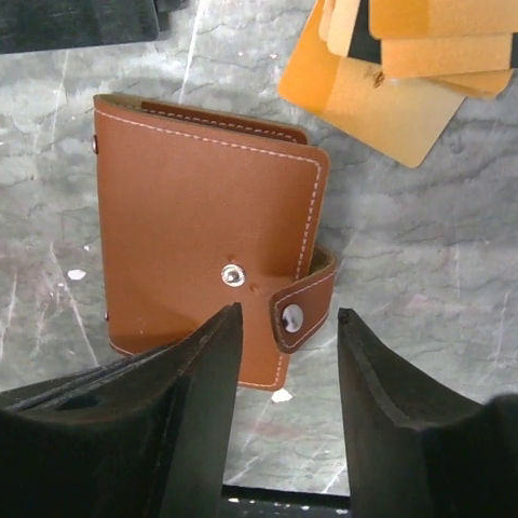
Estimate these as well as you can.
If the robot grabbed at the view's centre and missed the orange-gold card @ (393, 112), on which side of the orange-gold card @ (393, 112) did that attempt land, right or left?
left
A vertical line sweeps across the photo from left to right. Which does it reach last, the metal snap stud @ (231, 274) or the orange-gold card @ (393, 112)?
the orange-gold card
